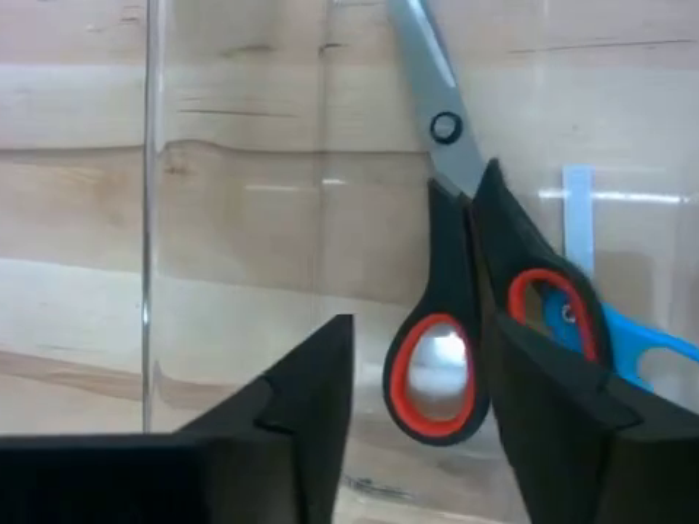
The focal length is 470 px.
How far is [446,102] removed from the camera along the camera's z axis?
0.555 feet

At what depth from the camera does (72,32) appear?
21.8cm

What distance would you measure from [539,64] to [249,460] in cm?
16.4

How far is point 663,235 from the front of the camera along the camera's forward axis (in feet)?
0.50

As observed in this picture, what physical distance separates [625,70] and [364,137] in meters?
0.09

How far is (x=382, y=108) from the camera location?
178mm

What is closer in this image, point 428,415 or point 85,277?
point 428,415

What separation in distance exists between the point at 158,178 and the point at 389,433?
0.14 m

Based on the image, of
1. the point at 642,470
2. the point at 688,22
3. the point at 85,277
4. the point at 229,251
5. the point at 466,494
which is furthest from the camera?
the point at 85,277

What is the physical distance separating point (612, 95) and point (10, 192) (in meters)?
0.26

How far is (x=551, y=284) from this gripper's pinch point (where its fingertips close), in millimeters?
67

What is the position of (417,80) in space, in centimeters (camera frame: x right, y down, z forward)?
(2.5, -6.7, 17.3)

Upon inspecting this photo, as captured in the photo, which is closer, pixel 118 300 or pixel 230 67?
pixel 230 67

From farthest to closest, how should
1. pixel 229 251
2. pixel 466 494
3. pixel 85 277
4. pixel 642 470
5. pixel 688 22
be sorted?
pixel 85 277
pixel 229 251
pixel 466 494
pixel 688 22
pixel 642 470

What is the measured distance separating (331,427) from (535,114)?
0.13m

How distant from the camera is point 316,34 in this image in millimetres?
185

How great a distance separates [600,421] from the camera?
0.193ft

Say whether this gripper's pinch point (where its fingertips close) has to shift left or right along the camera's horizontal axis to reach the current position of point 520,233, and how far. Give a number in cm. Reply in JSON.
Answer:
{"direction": "right", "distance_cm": 3.9}

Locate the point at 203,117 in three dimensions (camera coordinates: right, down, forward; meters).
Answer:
(-0.060, -0.060, 0.202)

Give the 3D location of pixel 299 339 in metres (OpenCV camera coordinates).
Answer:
(-0.020, 0.031, 0.195)

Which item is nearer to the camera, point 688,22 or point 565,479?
point 565,479

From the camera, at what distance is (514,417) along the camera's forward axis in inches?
3.36

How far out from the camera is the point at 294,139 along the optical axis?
190mm

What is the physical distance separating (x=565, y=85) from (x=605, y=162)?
30 mm

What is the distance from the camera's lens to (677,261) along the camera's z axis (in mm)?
152

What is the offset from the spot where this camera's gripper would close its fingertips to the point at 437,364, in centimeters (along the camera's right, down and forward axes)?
(1.5, 2.1, 6.9)

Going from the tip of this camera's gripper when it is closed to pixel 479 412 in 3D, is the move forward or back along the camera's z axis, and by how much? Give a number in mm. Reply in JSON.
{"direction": "forward", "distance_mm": 51}
